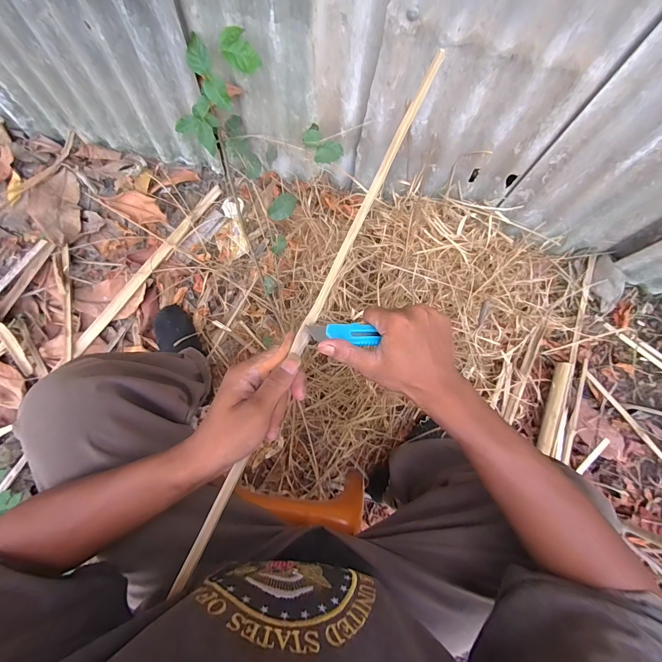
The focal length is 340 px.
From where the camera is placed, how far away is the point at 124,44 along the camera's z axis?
59.8 centimetres

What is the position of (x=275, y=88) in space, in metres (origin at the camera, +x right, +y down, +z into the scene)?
(-0.117, -0.500, 0.659)

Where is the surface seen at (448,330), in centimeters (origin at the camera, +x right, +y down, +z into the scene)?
(11.6, -0.3, 34.4)

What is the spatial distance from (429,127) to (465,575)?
743mm

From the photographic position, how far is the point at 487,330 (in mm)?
789

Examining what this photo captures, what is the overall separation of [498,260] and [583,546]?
0.63m

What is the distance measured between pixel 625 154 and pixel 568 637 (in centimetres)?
73.6

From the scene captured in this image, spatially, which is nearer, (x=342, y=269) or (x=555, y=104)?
(x=555, y=104)

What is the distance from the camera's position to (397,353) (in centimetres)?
31.6

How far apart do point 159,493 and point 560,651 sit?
12.77 inches

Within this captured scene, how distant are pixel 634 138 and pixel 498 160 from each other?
208 millimetres

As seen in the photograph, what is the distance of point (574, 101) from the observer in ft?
1.85

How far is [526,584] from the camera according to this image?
1.039 ft

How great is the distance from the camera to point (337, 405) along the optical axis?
736 mm

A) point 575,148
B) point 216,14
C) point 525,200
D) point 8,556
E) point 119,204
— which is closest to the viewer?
point 8,556

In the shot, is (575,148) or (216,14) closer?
(216,14)

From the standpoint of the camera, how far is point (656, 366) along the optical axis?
868 millimetres

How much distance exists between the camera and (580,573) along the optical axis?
11.65 inches

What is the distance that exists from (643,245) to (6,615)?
3.816 ft

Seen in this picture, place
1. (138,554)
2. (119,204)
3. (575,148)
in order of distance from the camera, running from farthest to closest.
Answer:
(119,204)
(575,148)
(138,554)

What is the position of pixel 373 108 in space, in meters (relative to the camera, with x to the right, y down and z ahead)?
(0.082, -0.452, 0.664)

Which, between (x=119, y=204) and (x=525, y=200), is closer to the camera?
(x=525, y=200)

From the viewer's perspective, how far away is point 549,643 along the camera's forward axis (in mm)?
271
